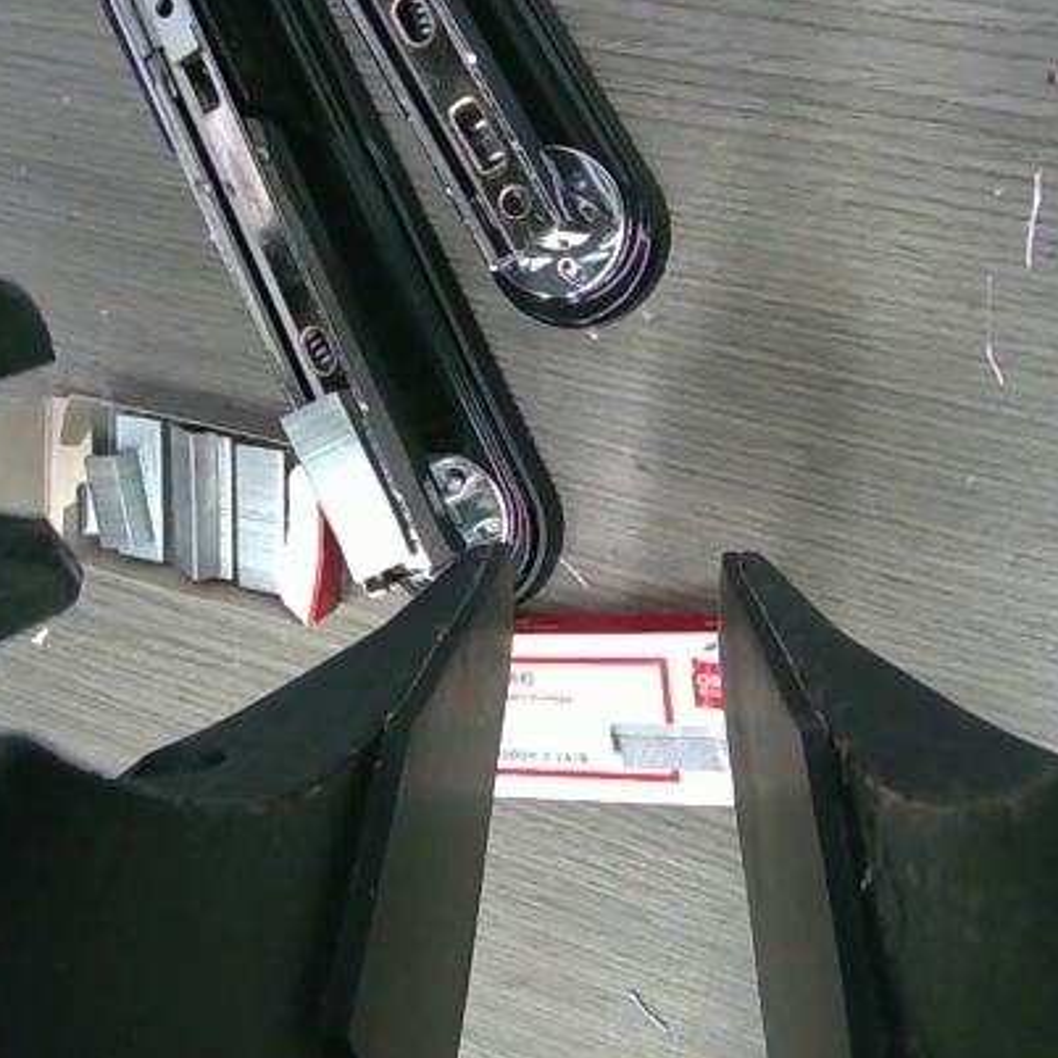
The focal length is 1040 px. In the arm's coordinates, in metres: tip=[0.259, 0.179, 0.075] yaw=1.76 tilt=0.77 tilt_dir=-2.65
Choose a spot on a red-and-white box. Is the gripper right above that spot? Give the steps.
Red-and-white box: at (619, 714)
Going straight down, the gripper lands at: (708, 493)
Error right in the picture ≈ -0.015 m
Error up in the picture ≈ -0.044 m
Picture right, in the arm's axes = (cos(yaw), sin(yaw)) = (cos(1.76), sin(1.76)) = (-0.188, 0.982)
Picture up, in the arm's axes = (-sin(yaw), cos(yaw)) = (-0.982, -0.188)
Move = error right × picture right + error up × picture up = -0.015 × (-0.188, 0.982) + (-0.044) × (-0.982, -0.188) = (0.046, -0.006) m
Target = tip + move = (0.259, 0.179) + (0.046, -0.006) = (0.305, 0.173) m
Distance to move = √(0.046² + (-0.006)²) = 0.046 m
Lined up (within 0.02 m)? 0.046 ≥ 0.02, so no
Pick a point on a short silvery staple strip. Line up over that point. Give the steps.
Short silvery staple strip: at (348, 496)
Going straight down, the gripper lands at: (708, 493)
Error right in the picture ≈ -0.059 m
Error up in the picture ≈ 0.003 m
Picture right, in the arm's axes = (cos(yaw), sin(yaw)) = (cos(1.76), sin(1.76)) = (-0.188, 0.982)
Picture up, in the arm's axes = (-sin(yaw), cos(yaw)) = (-0.982, -0.188)
Move = error right × picture right + error up × picture up = -0.059 × (-0.188, 0.982) + 0.003 × (-0.982, -0.188) = (0.008, -0.059) m
Target = tip + move = (0.259, 0.179) + (0.008, -0.059) = (0.267, 0.120) m
Distance to move = √(0.008² + (-0.059)²) = 0.060 m
Lined up to begin with (within 0.02 m)? 0.060 ≥ 0.02, so no
